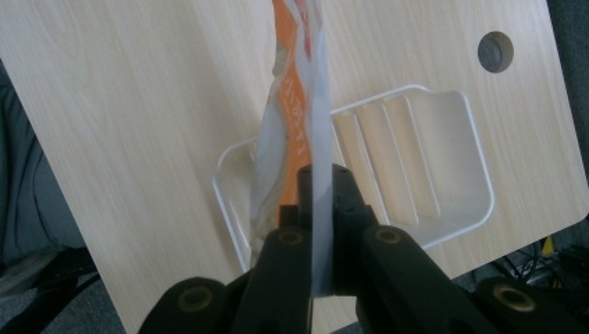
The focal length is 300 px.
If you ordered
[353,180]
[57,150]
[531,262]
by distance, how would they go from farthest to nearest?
[531,262], [57,150], [353,180]

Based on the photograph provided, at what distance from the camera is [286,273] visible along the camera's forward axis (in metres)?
0.062

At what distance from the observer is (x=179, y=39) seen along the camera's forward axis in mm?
312

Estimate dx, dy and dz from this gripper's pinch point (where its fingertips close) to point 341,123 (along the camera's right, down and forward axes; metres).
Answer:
(0.043, -0.054, 0.220)

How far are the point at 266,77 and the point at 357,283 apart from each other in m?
0.283

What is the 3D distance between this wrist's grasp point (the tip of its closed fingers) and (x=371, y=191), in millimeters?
236

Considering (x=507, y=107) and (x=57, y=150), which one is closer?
(x=57, y=150)

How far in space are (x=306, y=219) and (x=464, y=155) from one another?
257 millimetres

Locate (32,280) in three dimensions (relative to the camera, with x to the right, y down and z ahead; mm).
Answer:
(-374, 162, 429)

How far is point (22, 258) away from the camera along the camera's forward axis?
395mm

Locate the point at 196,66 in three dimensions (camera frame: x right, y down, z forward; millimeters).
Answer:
(-102, -106, 316)

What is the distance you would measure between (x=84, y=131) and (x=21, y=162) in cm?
11.8

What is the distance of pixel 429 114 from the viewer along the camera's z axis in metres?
0.311

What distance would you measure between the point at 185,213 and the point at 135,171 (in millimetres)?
67

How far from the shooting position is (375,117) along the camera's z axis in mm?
330

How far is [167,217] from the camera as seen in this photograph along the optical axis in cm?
32.3

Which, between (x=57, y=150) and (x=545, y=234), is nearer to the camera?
(x=57, y=150)

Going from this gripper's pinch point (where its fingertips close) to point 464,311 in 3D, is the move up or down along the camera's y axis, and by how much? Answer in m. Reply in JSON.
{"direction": "down", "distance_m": 0.018}

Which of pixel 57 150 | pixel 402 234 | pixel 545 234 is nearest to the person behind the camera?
pixel 402 234

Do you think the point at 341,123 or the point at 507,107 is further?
the point at 507,107

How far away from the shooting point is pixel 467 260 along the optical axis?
375mm

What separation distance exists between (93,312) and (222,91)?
98.4cm

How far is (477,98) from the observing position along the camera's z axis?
36.3cm

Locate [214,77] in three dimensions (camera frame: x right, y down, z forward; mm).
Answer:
(-84, -95, 320)

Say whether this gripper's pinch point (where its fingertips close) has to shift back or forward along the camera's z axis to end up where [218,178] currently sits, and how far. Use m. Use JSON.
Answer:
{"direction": "forward", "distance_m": 0.214}

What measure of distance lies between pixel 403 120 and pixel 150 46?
27.7 cm

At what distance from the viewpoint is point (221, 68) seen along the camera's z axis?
320 mm
